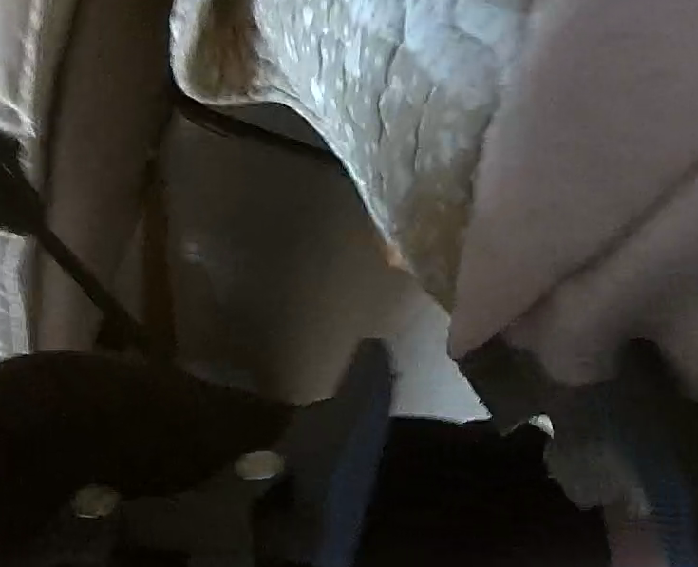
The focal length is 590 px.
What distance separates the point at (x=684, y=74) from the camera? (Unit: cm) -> 7.9 cm
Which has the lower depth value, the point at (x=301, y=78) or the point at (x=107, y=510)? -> The point at (x=107, y=510)
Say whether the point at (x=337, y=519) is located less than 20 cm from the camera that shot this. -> Yes
